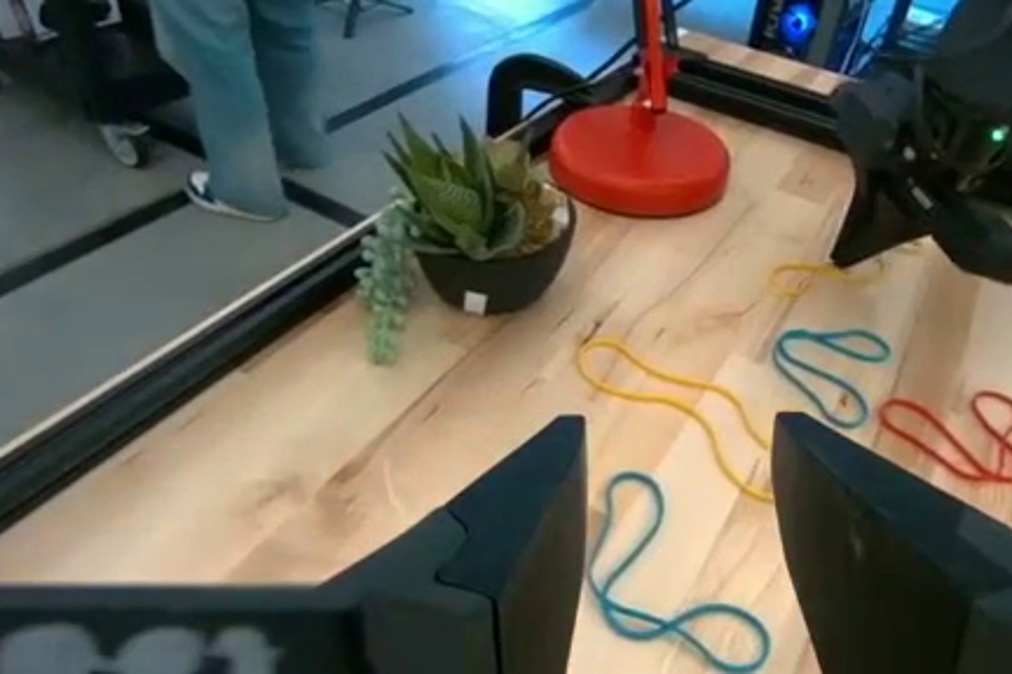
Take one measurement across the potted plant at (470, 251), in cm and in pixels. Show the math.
Real size ≈ 11.0 cm
Opposite edges: (376, 229), (558, 273)
Apparent size = √((558 − 376)² + (273 − 229)²) = 187 px
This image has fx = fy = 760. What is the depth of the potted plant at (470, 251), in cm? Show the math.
Depth = focal length × real size ÷ apparent size = 760 × 11.0 ÷ 187 = 44.7 cm
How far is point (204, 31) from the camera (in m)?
1.590
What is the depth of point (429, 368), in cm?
43.8
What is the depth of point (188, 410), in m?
0.393
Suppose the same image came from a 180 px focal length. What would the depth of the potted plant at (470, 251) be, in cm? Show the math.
Depth = focal length × real size ÷ apparent size = 180 × 11.0 ÷ 187 = 10.6 cm
